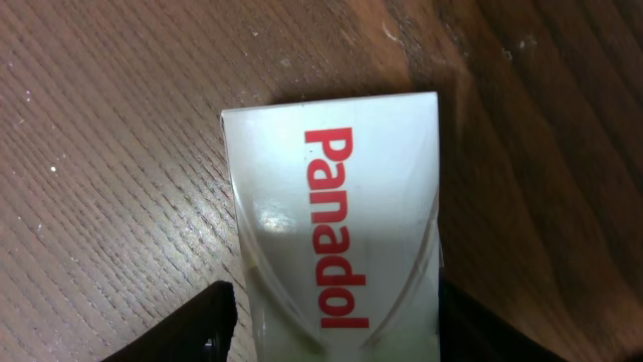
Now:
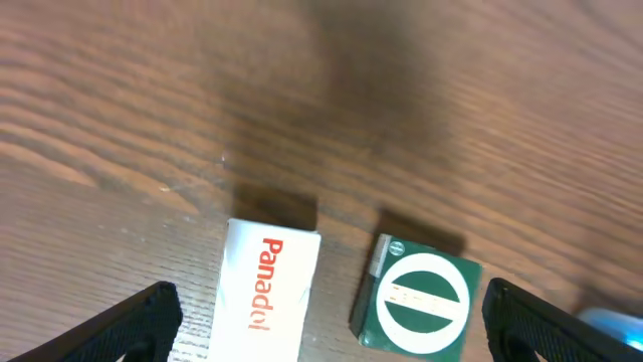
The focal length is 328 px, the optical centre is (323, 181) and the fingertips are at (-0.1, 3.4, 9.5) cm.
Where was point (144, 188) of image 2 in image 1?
[360, 11]
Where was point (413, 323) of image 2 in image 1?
out of view
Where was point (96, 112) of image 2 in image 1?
out of view
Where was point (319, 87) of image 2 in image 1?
out of view
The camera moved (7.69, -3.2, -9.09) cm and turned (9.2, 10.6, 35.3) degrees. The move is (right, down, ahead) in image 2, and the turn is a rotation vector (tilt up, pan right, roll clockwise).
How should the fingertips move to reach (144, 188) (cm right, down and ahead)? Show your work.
In image 1: (360, 11)
Lens distortion: small
Without the rotation = (360, 11) rotated by (-9.2, -10.6, -35.3) degrees = (217, 94)
Disparity in y = 94 − 188 = -94 px
Pixels from centre = 94 − 181 = -87 px
Depth = (focal length × move down − pixels from centre × move ahead) / disparity = (328 × (-3.2) − (-87) × (-9.09)) / (-94) = (-1049.6 − 790.83) / (-94) = -1840.43 / (-94) = 19.6 cm
Right of the camera ≈ -10.9 cm
Down from the camera ≈ 0.4 cm
From the fingertips = (right, down, depth) − fingertips = (-10.9, 0.4, 19.6) − (-0.1, 3.4, 9.5) = (-10.8, -3.0, 10.1) cm
Would closing now pinch that exact spot? no
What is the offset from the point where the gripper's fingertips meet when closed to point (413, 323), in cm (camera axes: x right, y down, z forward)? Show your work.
In image 1: out of view, so can't triangulate
Estimated depth ≈ 18.5 cm
Right of the camera = (x − centre x) × depth / focal length = (413 − 323) × 18.5 / 328 = 5.1 cm
Down from the camera = (y − centre y) × depth / focal length = (323 − 181) × 18.5 / 328 = 8.0 cm
From the fingertips = (right, down, depth) − fingertips = (5.1, 8.0, 18.5) − (-0.1, 3.4, 9.5) = (5.2, 4.6, 9.0) cm
Would closing now pinch that exact spot? no
